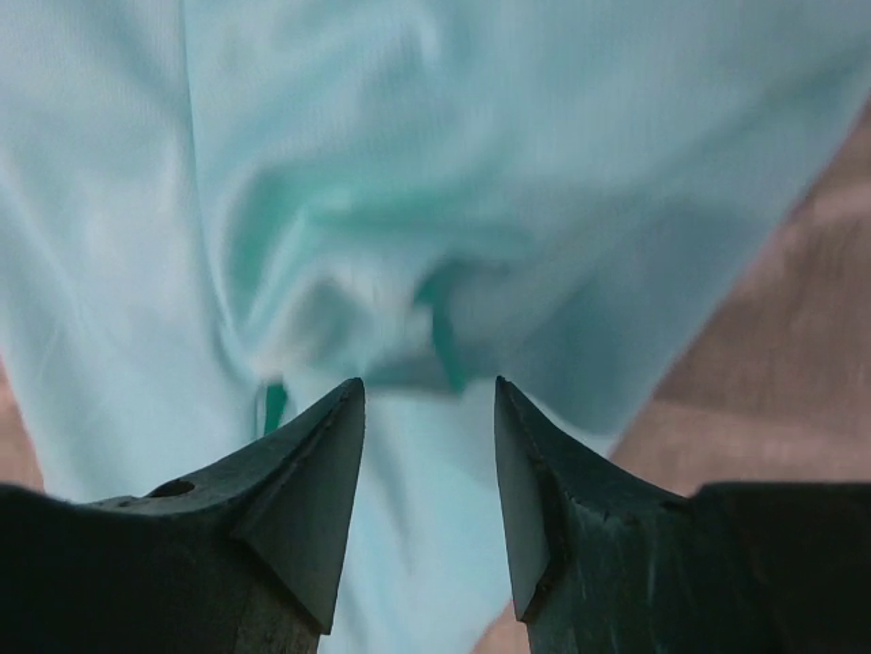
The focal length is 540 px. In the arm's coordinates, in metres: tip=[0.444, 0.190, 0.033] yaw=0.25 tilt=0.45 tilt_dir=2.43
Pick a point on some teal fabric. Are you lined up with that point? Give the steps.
Teal fabric: pixel (425, 198)
Going straight down, the gripper lands at: (438, 368)
Error right in the image ≈ -0.003 m
Error up in the image ≈ 0.050 m
Image right, in the arm's axes = (cos(yaw), sin(yaw)) = (cos(0.25), sin(0.25)) = (0.969, 0.247)
Image up, in the arm's axes = (-sin(yaw), cos(yaw)) = (-0.247, 0.969)
Move = error right × image right + error up × image up = -0.003 × (0.969, 0.247) + 0.050 × (-0.247, 0.969) = (-0.015, 0.048) m
Goal = tip + move = (0.444, 0.190) + (-0.015, 0.048) = (0.429, 0.238) m
Distance to move = √((-0.015)² + 0.048²) = 0.050 m
Lined up (within 0.02 m)? 0.050 ≥ 0.02, so no
